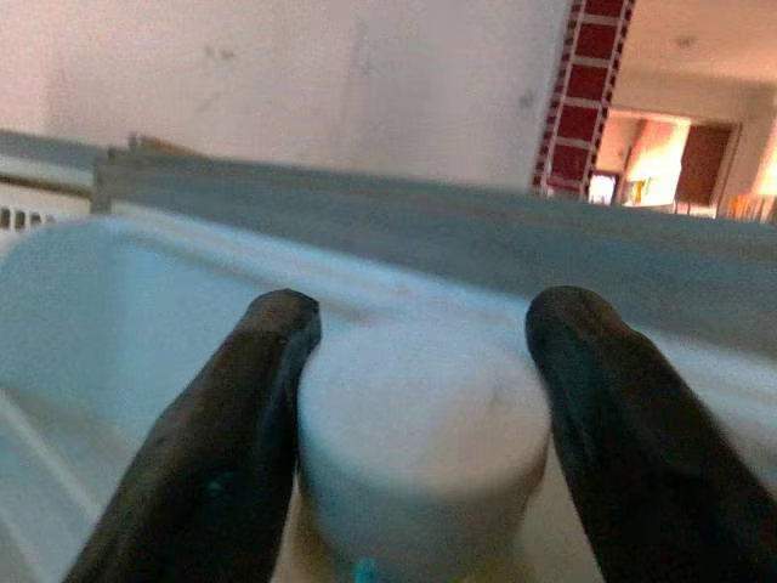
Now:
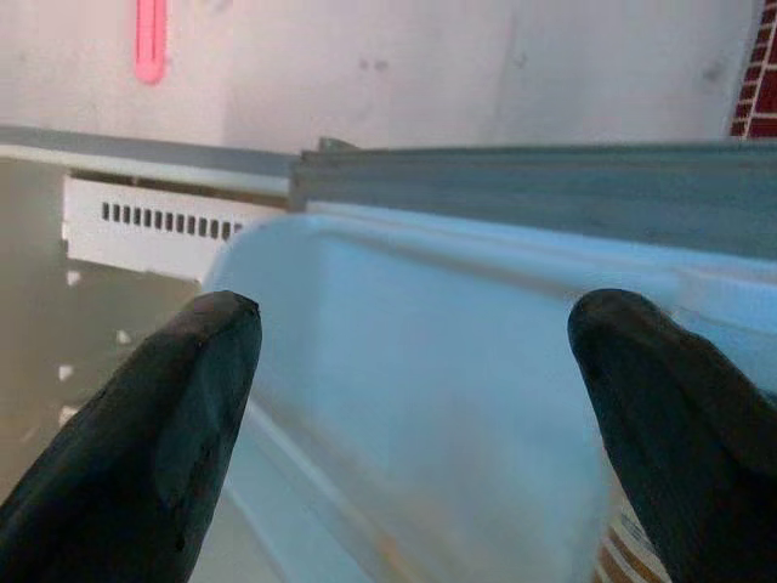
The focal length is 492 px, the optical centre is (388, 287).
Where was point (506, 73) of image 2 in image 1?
[353, 78]
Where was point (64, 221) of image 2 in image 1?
out of view
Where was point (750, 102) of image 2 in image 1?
[553, 129]
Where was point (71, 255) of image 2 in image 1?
out of view
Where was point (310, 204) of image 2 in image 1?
[114, 204]
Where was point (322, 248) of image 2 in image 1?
[121, 253]
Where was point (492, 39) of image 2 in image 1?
[339, 43]
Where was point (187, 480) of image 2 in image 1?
on the gripper
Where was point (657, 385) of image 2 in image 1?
on the gripper
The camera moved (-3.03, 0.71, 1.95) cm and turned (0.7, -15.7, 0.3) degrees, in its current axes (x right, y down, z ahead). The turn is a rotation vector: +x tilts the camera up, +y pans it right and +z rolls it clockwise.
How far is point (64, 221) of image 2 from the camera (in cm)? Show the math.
Same point in image 1: out of view, so can't triangulate
Depth by eye: about 56.1 cm
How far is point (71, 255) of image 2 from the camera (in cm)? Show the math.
Same point in image 1: out of view, so can't triangulate
Depth by eye: about 56.9 cm
